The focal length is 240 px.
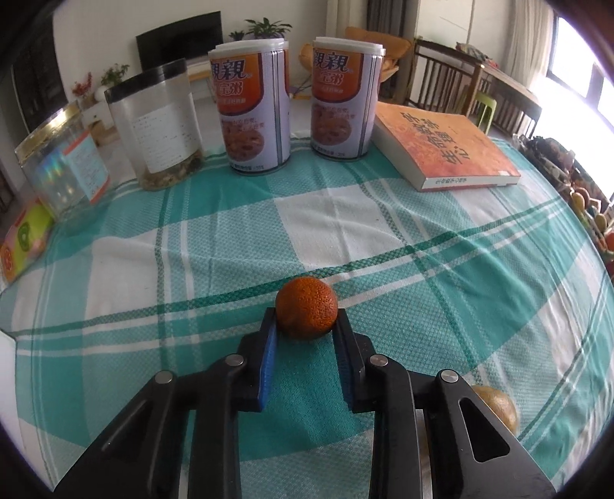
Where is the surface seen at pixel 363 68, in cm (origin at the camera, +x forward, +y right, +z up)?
(14.6, 4.9, 15.2)

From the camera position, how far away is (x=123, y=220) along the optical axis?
0.571ft

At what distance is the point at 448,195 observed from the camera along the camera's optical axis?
0.196 metres

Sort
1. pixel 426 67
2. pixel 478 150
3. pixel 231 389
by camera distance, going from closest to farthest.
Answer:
pixel 231 389
pixel 478 150
pixel 426 67

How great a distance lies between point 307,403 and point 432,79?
2.200m

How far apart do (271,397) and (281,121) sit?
0.654ft

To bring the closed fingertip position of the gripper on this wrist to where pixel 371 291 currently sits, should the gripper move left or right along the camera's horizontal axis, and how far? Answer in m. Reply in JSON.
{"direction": "right", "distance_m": 0.042}

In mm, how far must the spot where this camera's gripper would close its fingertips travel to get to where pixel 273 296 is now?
22

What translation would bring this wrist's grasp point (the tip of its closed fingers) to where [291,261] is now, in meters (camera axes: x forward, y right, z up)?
(0.022, -0.008, 0.030)

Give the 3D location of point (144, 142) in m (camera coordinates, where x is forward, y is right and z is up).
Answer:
(0.161, -0.143, 0.101)

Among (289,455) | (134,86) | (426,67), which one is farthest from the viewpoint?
(426,67)

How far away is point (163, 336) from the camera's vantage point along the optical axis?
119 mm

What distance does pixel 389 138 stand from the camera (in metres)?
0.211

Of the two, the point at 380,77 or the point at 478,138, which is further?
the point at 478,138

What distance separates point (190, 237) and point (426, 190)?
207 millimetres

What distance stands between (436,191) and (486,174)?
0.082 m

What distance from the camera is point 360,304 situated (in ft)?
0.447

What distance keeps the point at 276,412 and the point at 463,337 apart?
12.1 cm

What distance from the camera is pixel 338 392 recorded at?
4.20 inches

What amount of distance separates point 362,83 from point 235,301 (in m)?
0.195

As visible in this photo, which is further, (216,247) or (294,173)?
(294,173)

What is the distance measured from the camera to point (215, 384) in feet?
0.211

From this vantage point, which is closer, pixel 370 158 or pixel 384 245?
pixel 384 245

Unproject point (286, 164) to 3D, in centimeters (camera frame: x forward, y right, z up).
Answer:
(21.6, -1.7, 8.6)

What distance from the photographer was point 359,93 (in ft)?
0.540

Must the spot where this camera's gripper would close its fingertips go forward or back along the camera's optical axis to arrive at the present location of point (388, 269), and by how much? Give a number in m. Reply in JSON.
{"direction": "forward", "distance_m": 0.020}

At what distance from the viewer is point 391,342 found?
4.82 inches
